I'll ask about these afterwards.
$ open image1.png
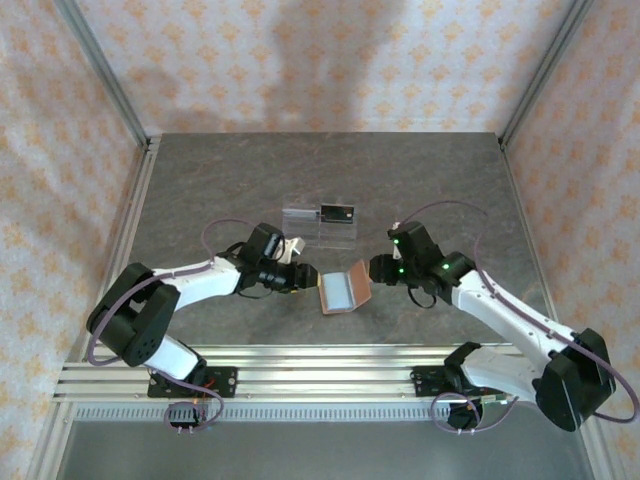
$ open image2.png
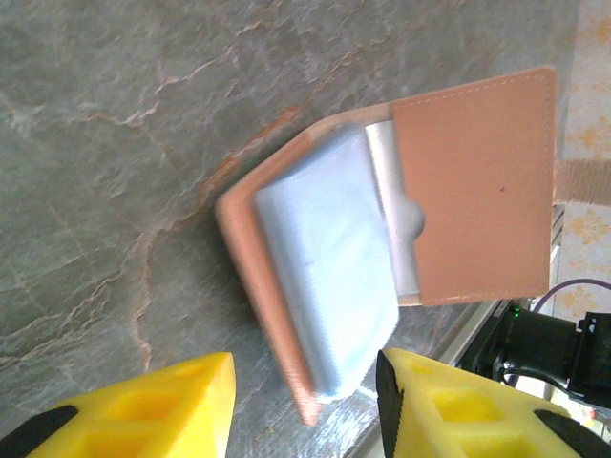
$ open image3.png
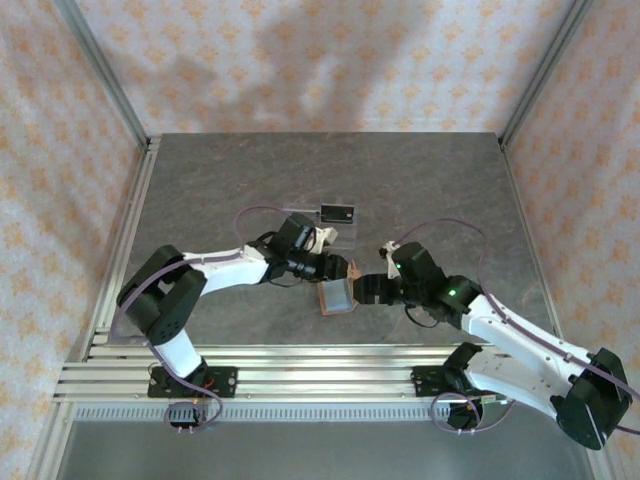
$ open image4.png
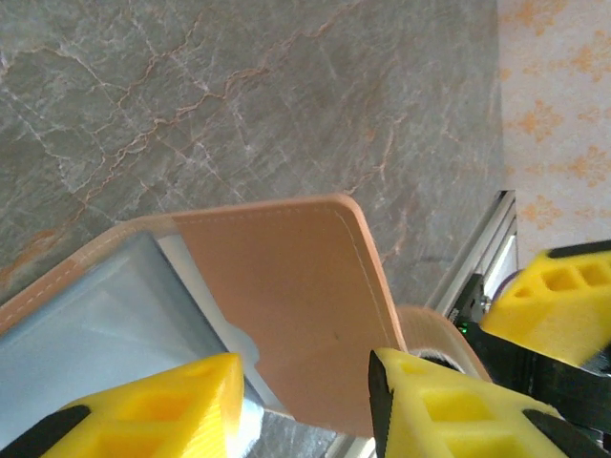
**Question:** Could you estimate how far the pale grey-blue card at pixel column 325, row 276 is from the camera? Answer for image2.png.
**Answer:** It's roughly 13.0 cm from the lens.

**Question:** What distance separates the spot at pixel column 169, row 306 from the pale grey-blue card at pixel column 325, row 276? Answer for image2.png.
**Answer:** 5.2 cm or so.

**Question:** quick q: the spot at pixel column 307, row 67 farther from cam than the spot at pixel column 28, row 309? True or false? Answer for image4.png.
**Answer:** True

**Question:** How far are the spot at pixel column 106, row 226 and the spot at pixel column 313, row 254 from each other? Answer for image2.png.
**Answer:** ~6.2 cm

